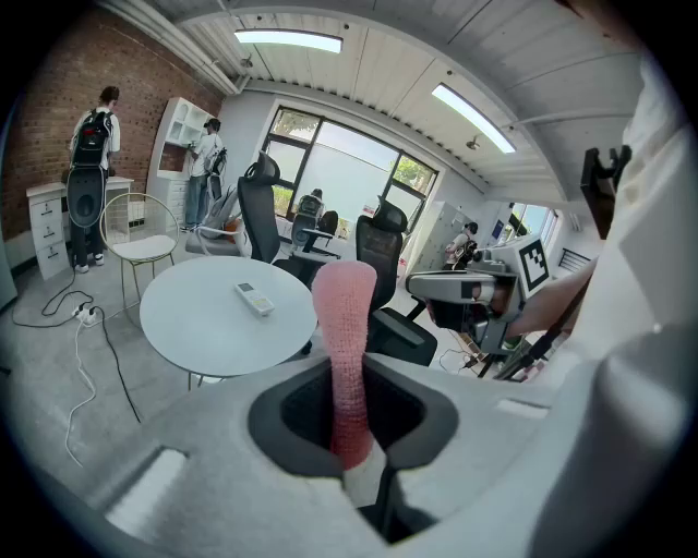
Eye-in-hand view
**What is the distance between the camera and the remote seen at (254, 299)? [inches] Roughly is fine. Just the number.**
16

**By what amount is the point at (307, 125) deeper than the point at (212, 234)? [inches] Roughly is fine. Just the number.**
61

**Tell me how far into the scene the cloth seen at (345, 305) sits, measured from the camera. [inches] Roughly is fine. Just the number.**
4

